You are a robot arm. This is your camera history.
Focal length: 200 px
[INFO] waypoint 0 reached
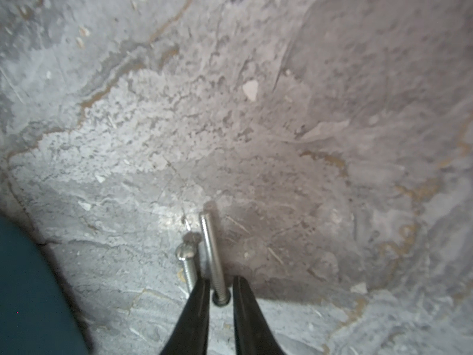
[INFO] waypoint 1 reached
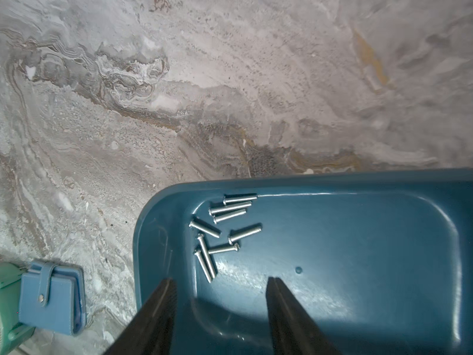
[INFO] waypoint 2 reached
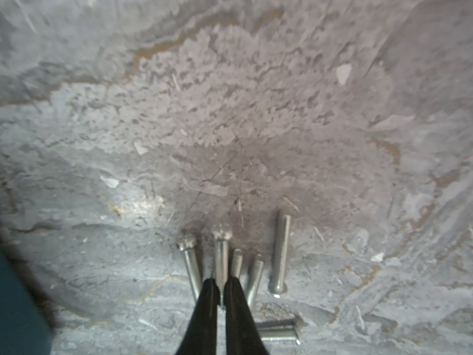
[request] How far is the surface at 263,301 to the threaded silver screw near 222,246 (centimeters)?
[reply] 4.5 centimetres
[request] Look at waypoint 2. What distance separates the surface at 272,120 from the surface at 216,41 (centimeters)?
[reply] 3.1 centimetres
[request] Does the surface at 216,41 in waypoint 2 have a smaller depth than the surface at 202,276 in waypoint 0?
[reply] yes
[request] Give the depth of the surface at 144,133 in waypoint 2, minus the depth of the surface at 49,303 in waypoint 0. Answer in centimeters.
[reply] -3.5 centimetres
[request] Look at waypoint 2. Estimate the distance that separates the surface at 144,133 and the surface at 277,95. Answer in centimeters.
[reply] 5.1 centimetres
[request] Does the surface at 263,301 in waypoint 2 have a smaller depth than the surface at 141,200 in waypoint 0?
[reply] no
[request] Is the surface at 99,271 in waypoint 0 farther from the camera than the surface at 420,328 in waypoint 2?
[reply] no
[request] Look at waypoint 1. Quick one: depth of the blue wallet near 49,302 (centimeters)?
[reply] 25.9 centimetres
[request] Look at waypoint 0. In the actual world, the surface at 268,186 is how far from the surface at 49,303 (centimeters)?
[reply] 13.9 centimetres
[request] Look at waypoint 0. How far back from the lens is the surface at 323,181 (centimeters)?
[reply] 7.5 centimetres
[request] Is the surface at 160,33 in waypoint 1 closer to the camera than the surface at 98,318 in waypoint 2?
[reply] no
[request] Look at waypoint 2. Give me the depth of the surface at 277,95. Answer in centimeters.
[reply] 7.2 centimetres
